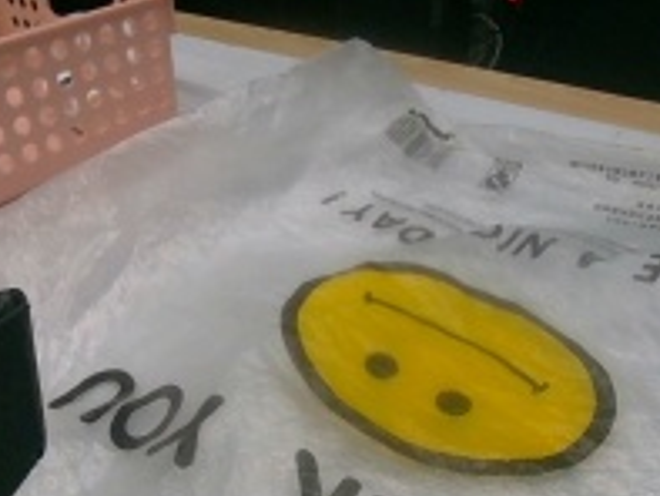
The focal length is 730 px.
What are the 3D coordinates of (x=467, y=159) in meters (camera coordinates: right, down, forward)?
(0.071, -0.046, 0.381)

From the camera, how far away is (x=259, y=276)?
30.6 centimetres

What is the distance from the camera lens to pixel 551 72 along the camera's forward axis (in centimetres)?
194.5

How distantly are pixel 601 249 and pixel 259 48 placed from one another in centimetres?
38.9

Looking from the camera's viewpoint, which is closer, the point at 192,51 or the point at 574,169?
the point at 574,169

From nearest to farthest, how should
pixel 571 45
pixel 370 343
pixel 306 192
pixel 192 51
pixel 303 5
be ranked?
pixel 370 343 < pixel 306 192 < pixel 192 51 < pixel 303 5 < pixel 571 45

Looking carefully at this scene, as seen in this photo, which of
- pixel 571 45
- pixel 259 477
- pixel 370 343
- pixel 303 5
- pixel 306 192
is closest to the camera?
pixel 259 477

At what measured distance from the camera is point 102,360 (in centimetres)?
27.0

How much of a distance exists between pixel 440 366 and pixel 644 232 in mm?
125

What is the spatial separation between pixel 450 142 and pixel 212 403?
0.703ft

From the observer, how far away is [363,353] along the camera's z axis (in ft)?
0.856

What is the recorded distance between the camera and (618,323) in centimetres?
26.9

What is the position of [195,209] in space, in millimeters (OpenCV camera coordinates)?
(-65, -18, 354)

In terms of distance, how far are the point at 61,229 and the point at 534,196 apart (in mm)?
226

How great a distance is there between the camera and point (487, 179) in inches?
14.23

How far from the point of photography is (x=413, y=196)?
13.89 inches

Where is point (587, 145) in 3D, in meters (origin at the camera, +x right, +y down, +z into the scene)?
(0.136, -0.054, 0.386)

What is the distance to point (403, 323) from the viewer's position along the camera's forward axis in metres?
0.274

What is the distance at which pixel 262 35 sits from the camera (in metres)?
0.649

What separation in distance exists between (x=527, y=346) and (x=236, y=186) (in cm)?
17.5

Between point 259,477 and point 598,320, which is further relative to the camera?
point 598,320

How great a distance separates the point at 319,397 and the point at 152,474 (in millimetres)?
60
